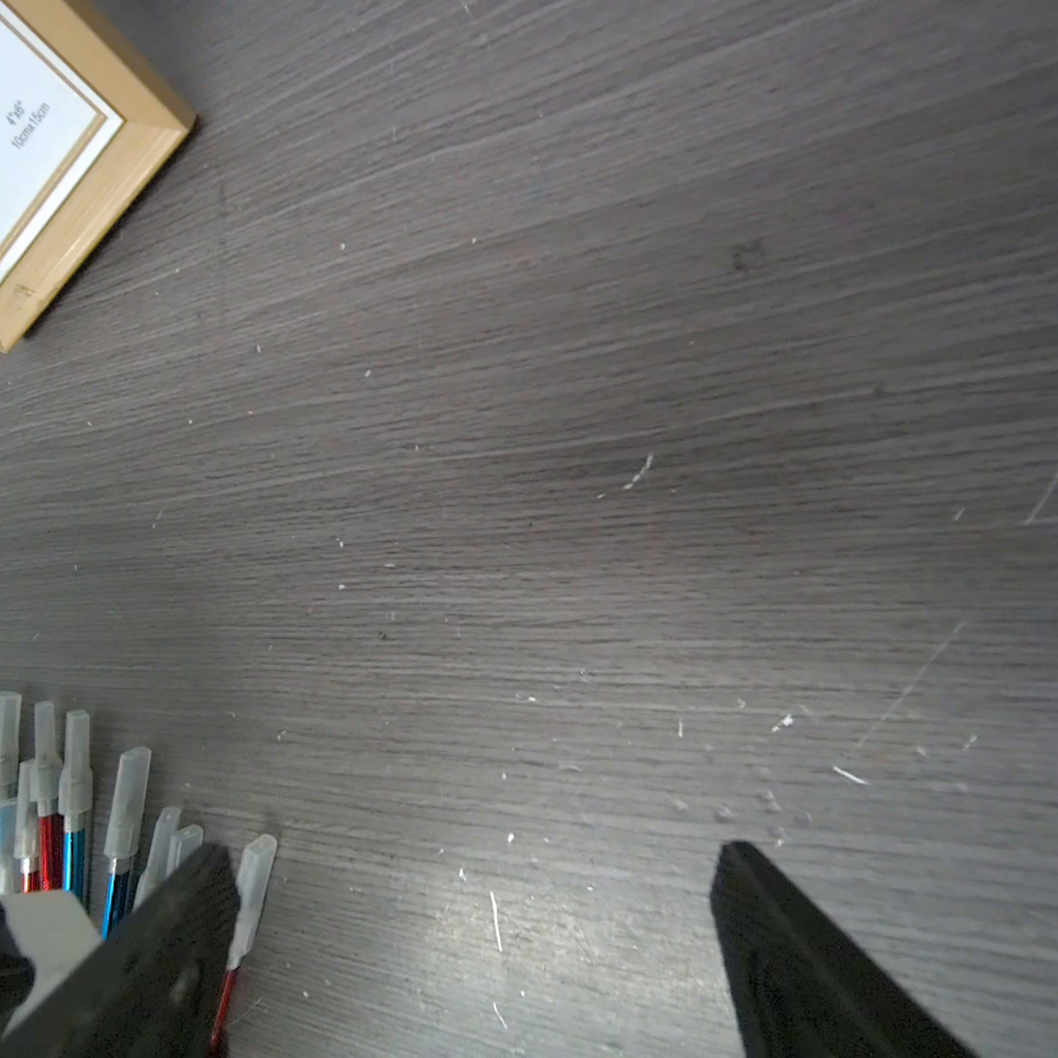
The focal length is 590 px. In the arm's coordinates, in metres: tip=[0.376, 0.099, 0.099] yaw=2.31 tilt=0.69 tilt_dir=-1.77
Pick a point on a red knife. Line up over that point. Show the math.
Red knife: at (226, 994)
Spot straight below the gripper: (621, 744)
Error right in the picture ≈ -0.021 m
Error up in the picture ≈ -0.007 m
Picture right, in the arm's axes = (cos(yaw), sin(yaw)) = (cos(2.31), sin(2.31)) = (-0.674, 0.739)
Picture up, in the arm's axes = (-sin(yaw), cos(yaw)) = (-0.739, -0.674)
Move = error right × picture right + error up × picture up = -0.021 × (-0.674, 0.739) + (-0.007) × (-0.739, -0.674) = (0.019, -0.011) m
Target = tip + move = (0.376, 0.099) + (0.019, -0.011) = (0.395, 0.088) m
Length of the move = √(0.019² + (-0.011)²) = 0.022 m
Lined up already (within 0.02 m)? 0.022 ≥ 0.02, so no
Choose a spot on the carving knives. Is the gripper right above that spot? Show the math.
Carving knives: at (29, 826)
Spot straight below the gripper: (621, 744)
Error right in the picture ≈ -0.261 m
Error up in the picture ≈ -0.061 m
Picture right, in the arm's axes = (cos(yaw), sin(yaw)) = (cos(2.31), sin(2.31)) = (-0.674, 0.739)
Picture up, in the arm's axes = (-sin(yaw), cos(yaw)) = (-0.739, -0.674)
Move = error right × picture right + error up × picture up = -0.261 × (-0.674, 0.739) + (-0.061) × (-0.739, -0.674) = (0.221, -0.152) m
Target = tip + move = (0.376, 0.099) + (0.221, -0.152) = (0.597, -0.053) m
Length of the move = √(0.221² + (-0.152)²) = 0.268 m
Lined up (within 0.02 m)? 0.268 ≥ 0.02, so no
